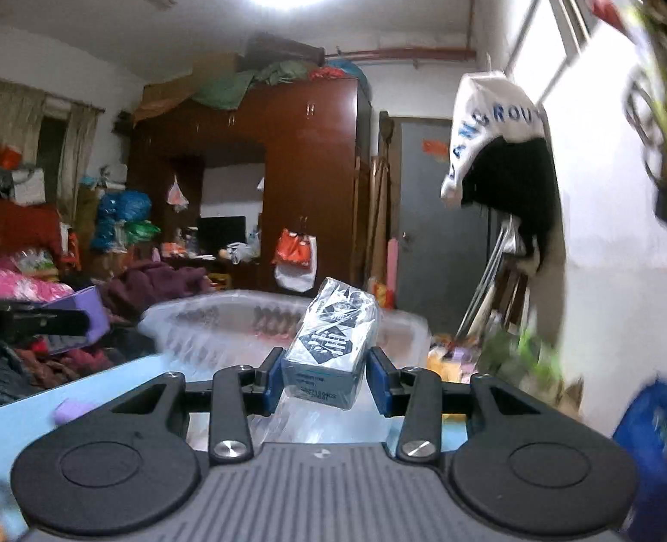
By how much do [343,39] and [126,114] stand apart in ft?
9.05

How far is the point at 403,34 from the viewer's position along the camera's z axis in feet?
8.17

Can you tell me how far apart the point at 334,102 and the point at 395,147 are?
675 millimetres

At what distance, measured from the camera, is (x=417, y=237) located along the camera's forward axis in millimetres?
2570

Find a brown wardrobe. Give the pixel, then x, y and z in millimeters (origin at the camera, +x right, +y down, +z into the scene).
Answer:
(296,172), at (-292, -789, 2478)

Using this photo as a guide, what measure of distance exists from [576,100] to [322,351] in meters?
1.18

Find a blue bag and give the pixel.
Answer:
[644,429]

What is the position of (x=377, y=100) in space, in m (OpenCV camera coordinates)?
(0.427, -1.653, 2.777)

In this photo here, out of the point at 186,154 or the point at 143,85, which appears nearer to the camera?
the point at 186,154

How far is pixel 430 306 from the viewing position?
2557mm

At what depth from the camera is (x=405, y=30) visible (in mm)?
2424

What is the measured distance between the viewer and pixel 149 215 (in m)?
2.94

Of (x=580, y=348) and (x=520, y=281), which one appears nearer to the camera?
(x=580, y=348)

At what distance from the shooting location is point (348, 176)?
2.37m

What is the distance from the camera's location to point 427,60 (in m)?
2.57

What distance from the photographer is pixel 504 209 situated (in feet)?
3.52

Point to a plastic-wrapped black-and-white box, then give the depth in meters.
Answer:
(335, 340), 0.130 meters

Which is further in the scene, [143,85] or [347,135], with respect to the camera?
[143,85]

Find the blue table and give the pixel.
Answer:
(38, 408)

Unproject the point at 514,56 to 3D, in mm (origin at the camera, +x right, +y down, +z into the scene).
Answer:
(740, -877, 930)

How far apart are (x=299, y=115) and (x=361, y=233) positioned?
3.685 ft
